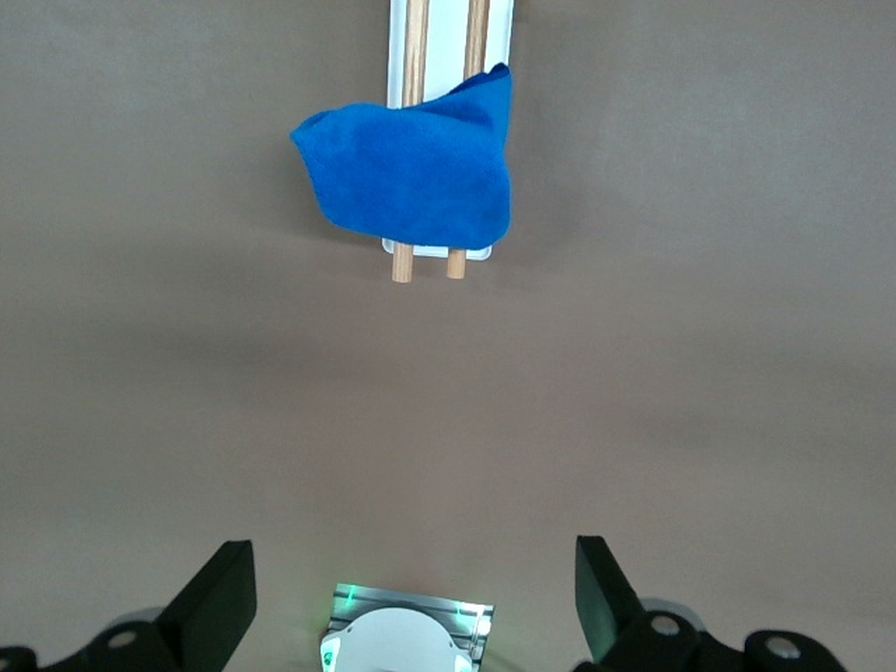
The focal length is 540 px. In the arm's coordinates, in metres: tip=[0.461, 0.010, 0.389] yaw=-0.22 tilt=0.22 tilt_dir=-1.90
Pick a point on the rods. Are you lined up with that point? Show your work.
Rods: pixel (457, 263)
Where the gripper would land: (451, 283)
Error right in the picture ~ 0.008 m
Error up in the picture ~ 0.036 m
Picture right, in the arm's axes = (cos(yaw), sin(yaw)) = (cos(-0.22), sin(-0.22)) = (0.976, -0.218)
Picture up, in the arm's axes = (-sin(yaw), cos(yaw)) = (0.218, 0.976)
Move = error right * picture right + error up * picture up = 0.008 * (0.976, -0.218) + 0.036 * (0.218, 0.976) = (0.016, 0.033) m
Target = tip + move = (0.461, 0.010) + (0.016, 0.033) = (0.477, 0.043) m
Distance to move = sqrt(0.016**2 + 0.033**2) = 0.037 m
Lined up (within 0.02 m)? 0.037 >= 0.02, so no
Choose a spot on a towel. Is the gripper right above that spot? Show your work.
Towel: pixel (415, 175)
Where the gripper would land: (451, 283)
Error right in the picture ~ -0.017 m
Error up in the picture ~ 0.105 m
Picture right, in the arm's axes = (cos(yaw), sin(yaw)) = (cos(-0.22), sin(-0.22)) = (0.976, -0.218)
Picture up, in the arm's axes = (-sin(yaw), cos(yaw)) = (0.218, 0.976)
Move = error right * picture right + error up * picture up = -0.017 * (0.976, -0.218) + 0.105 * (0.218, 0.976) = (0.006, 0.106) m
Target = tip + move = (0.461, 0.010) + (0.006, 0.106) = (0.467, 0.116) m
Distance to move = sqrt(0.006**2 + 0.106**2) = 0.106 m
Lined up (within 0.02 m)? 0.106 >= 0.02, so no
